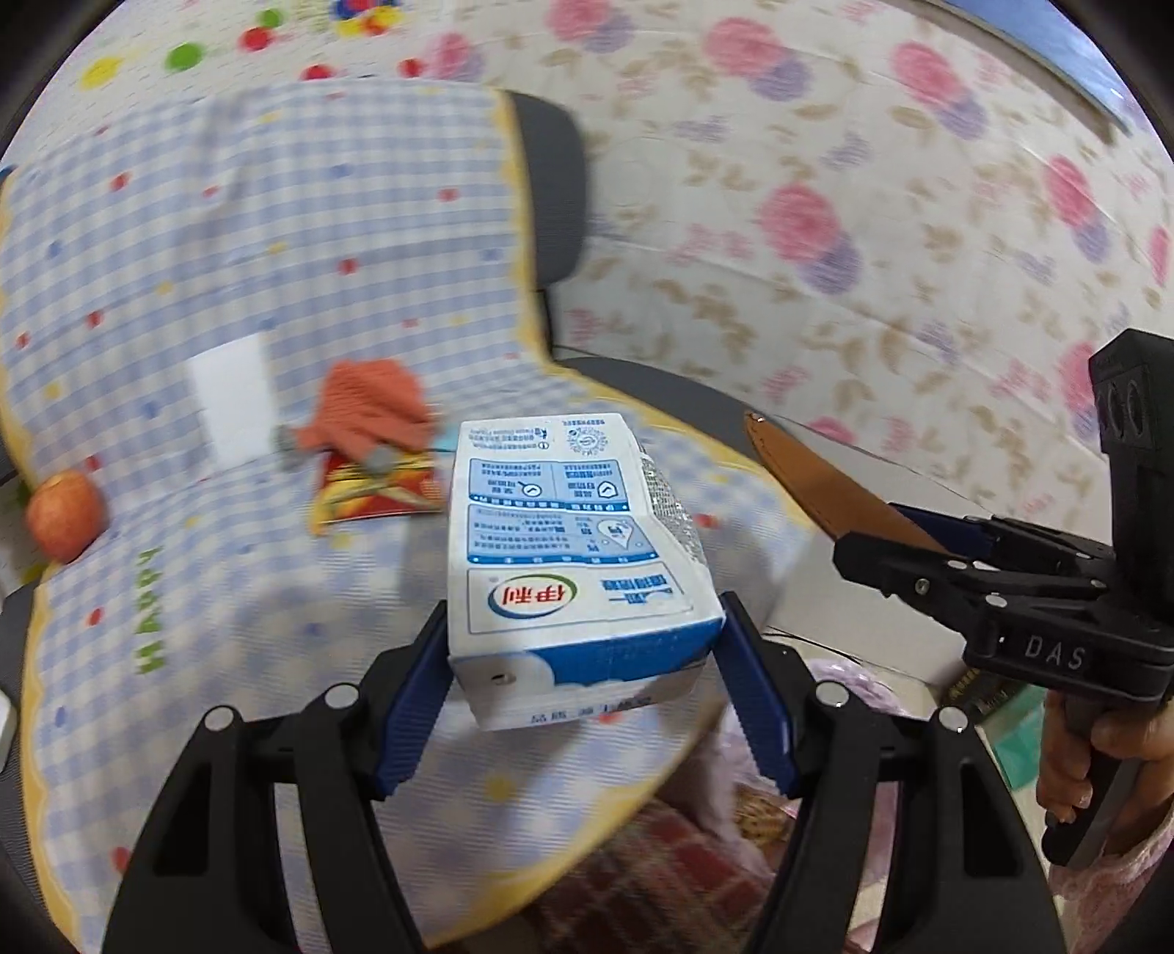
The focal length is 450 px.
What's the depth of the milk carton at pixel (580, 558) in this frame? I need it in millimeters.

117 mm

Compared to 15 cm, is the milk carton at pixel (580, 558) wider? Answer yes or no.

no

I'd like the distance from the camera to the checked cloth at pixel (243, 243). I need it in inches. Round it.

10 in

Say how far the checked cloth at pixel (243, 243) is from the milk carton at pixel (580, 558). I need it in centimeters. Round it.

38 cm

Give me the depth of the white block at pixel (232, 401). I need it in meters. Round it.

0.27 m

